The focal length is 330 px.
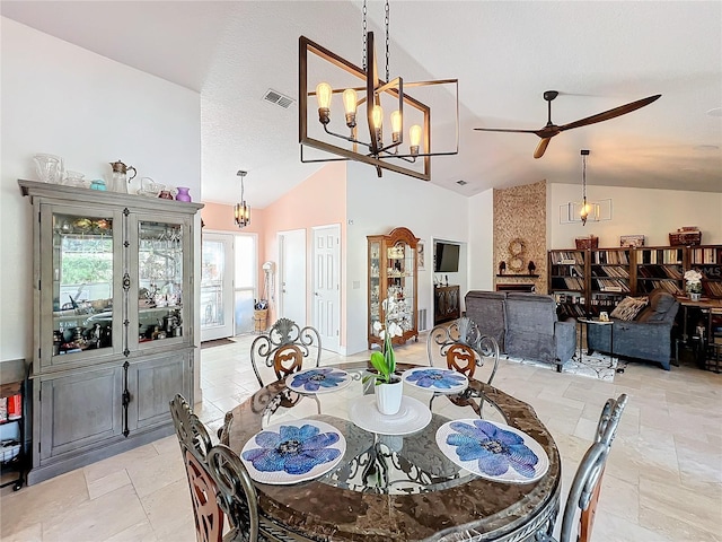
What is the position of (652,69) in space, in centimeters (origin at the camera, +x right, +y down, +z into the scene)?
(232, -160, 258)

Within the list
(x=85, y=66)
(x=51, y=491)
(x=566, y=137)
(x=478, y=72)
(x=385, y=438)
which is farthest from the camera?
(x=566, y=137)

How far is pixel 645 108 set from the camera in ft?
10.6

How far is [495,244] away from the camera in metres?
8.55

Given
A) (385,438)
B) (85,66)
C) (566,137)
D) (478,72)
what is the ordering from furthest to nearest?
(566,137) → (478,72) → (85,66) → (385,438)

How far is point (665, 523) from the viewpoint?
1898mm

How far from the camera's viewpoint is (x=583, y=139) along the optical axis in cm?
455

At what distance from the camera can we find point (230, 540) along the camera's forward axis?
1186mm

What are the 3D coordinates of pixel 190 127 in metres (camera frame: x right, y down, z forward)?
(-1.76, -1.48, 3.35)

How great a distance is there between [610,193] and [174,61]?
851 cm

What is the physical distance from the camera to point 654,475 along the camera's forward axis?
7.59ft

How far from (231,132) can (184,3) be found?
182cm

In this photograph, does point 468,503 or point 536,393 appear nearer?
point 468,503

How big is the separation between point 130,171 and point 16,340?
1601mm

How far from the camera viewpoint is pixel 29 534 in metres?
1.81

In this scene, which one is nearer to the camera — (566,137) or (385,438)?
(385,438)

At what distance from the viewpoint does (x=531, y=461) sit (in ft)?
3.90

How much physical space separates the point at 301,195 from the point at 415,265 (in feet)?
8.32

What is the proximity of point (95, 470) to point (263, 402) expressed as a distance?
1712mm

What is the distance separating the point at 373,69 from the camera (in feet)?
5.80

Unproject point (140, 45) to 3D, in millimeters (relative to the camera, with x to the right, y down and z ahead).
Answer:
(-1813, -1851, 2676)

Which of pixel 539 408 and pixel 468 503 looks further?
pixel 539 408

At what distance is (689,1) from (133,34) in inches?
149
